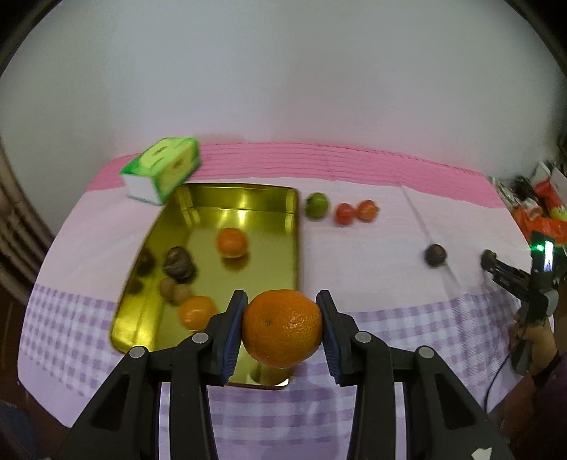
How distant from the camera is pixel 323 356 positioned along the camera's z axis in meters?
0.19

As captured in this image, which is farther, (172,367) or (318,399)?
(318,399)

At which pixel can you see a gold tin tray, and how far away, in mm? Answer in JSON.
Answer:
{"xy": [280, 234], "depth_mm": 291}

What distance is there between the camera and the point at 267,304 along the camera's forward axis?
0.10 metres

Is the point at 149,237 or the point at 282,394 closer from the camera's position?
the point at 282,394

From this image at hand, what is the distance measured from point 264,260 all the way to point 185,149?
0.807 feet

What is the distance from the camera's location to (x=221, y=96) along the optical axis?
0.37 meters

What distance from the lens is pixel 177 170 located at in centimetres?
32.9

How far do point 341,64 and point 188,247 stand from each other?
439mm

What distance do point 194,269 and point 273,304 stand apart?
7.31 inches

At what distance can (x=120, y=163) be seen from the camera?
417 mm

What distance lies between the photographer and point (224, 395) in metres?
0.16

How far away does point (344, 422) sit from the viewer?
0.15 metres

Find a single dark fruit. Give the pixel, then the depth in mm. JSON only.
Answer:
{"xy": [435, 255], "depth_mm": 259}

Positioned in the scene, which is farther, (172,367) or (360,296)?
(360,296)

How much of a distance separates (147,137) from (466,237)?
2.418ft

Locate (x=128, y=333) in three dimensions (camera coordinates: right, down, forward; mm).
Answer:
(-159, 95, 170)

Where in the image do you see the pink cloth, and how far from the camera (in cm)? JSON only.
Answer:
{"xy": [354, 248], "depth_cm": 28.3}

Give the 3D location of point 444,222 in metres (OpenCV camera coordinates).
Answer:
(0.310, -0.035, 0.333)

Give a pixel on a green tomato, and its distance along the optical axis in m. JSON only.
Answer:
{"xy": [316, 205], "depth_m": 0.294}

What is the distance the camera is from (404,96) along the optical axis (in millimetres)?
360

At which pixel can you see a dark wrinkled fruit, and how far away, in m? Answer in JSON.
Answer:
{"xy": [179, 266], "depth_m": 0.226}
